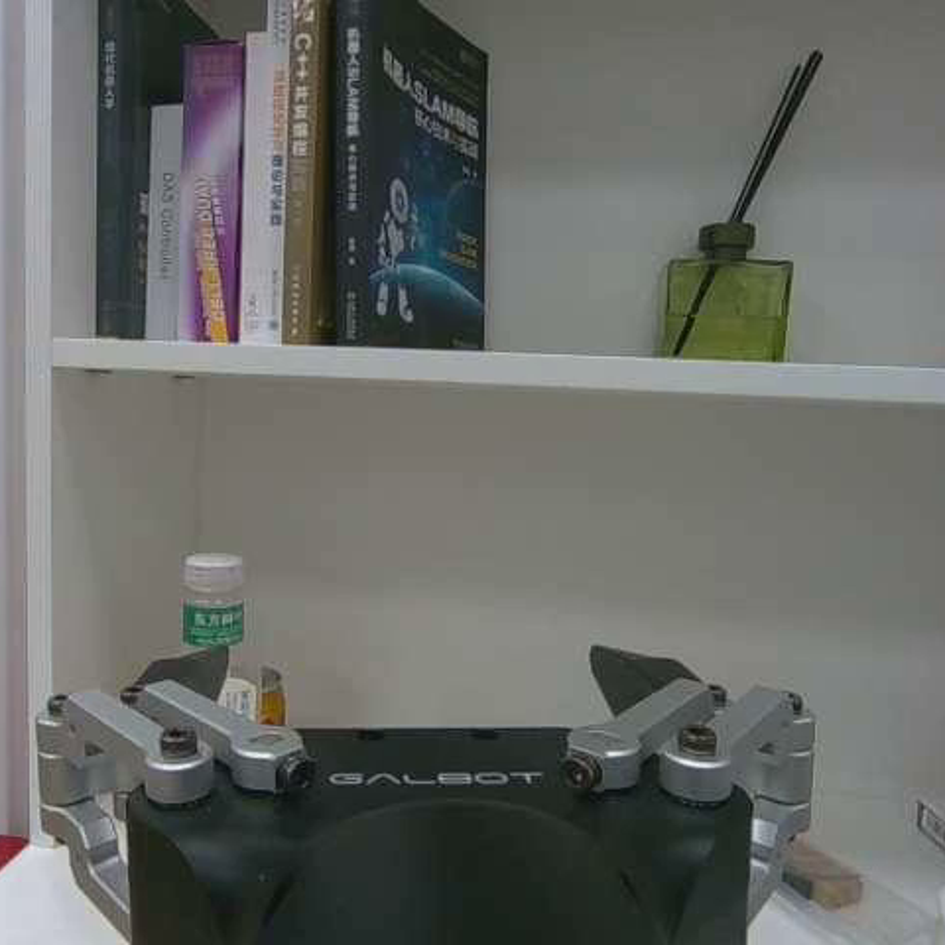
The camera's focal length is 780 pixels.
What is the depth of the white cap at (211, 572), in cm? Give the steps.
Physical size ≈ 3.8 cm
Edges: (184, 572), (243, 572)
Apparent size = 243 - 184 = 59 px
Depth = focal length * physical size / apparent size = 780 * 3.8 / 59 = 50.2 cm
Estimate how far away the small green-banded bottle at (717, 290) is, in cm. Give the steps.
Physical size ≈ 8.7 cm
Edges: (668, 286), (787, 297)
Apparent size = sqrt((787 - 668)^2 + (297 - 286)^2) = 120 px
Depth = focal length * physical size / apparent size = 780 * 8.7 / 120 = 56.5 cm
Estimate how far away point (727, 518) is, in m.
0.644
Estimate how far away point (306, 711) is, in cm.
73.1
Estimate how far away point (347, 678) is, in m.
0.721
